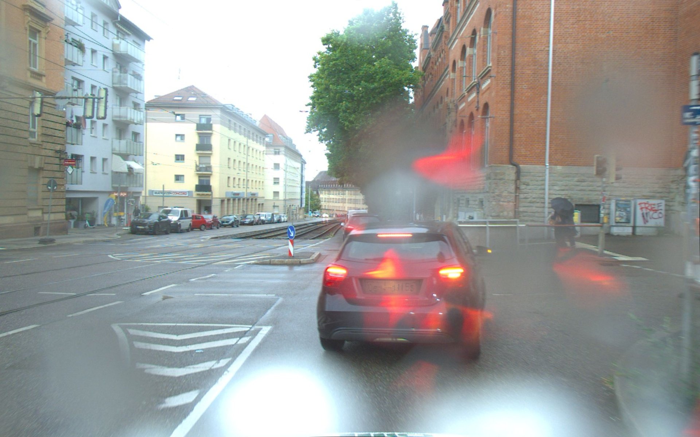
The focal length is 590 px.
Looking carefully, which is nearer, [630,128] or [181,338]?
[181,338]

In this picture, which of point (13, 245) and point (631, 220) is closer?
point (631, 220)

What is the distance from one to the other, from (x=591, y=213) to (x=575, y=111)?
4257mm

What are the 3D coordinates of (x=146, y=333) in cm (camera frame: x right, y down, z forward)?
(-273, 147, 767)

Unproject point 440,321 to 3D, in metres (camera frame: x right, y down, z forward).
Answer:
(0.83, 0.99, 5.72)

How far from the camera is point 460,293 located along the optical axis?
5.74m

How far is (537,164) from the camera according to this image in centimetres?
2534

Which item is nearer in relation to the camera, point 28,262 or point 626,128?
point 28,262

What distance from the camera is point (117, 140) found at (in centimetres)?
5097

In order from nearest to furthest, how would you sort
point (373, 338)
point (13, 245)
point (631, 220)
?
point (373, 338) < point (631, 220) < point (13, 245)

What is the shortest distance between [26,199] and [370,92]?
3089 centimetres

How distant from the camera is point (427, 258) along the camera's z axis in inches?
231

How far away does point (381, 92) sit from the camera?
174 feet

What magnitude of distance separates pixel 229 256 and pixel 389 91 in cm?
3053

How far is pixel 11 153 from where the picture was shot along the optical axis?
29654mm

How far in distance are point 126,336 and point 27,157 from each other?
2785cm

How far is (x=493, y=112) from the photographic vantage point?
26049 mm

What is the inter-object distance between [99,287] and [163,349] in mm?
6336

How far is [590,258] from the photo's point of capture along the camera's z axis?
17.3 metres

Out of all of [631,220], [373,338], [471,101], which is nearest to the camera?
[373,338]

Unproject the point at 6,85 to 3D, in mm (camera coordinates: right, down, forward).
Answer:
(-17047, -6028, 28758)

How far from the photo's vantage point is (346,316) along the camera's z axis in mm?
5995

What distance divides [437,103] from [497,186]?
3102 cm
